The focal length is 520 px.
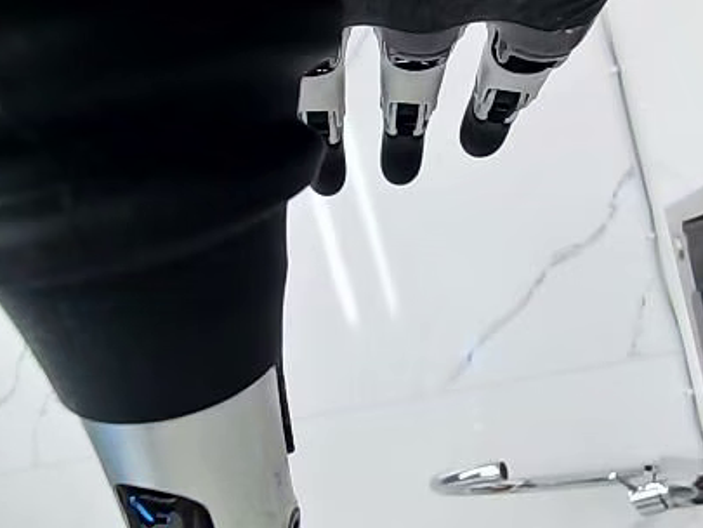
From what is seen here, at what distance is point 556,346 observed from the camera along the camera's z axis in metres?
0.759

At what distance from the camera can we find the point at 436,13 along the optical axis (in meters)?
0.094

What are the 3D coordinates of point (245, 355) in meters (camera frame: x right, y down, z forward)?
(-0.014, 0.012, 0.068)

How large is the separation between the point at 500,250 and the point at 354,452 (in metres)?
0.398

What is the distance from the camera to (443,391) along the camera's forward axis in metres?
0.804

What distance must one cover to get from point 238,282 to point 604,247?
2.537 ft

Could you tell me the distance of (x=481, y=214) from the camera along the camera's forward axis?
0.802 metres

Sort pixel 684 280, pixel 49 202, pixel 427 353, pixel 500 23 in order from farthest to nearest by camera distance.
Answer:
pixel 427 353
pixel 684 280
pixel 500 23
pixel 49 202

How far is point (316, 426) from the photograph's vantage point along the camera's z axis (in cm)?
87.1

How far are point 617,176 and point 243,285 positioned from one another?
30.92 inches

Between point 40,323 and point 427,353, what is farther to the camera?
point 427,353

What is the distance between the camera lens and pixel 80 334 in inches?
2.28

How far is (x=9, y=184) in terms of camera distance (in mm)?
50

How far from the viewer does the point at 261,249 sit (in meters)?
0.065

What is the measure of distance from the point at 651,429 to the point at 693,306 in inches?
9.33

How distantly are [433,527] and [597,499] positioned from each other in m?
0.244

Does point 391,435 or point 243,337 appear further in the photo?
point 391,435

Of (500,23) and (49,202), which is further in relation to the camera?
(500,23)

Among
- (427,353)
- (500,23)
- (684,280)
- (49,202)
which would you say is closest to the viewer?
(49,202)

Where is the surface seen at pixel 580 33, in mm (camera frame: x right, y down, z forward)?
(43, -43, 108)

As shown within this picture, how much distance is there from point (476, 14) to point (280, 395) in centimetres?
7.3

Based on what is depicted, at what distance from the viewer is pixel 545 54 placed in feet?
0.420

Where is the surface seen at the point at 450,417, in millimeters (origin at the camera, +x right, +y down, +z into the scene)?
(154, 239, 798)
